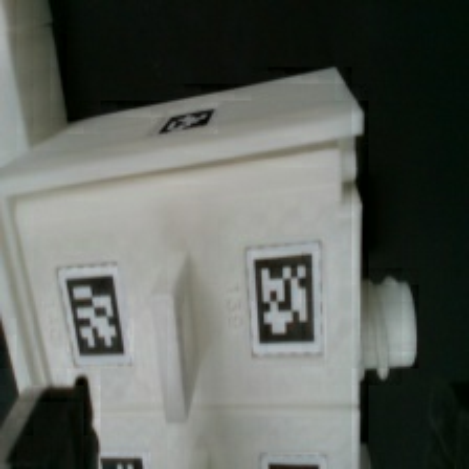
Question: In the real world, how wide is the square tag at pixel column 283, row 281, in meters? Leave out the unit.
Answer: 0.024

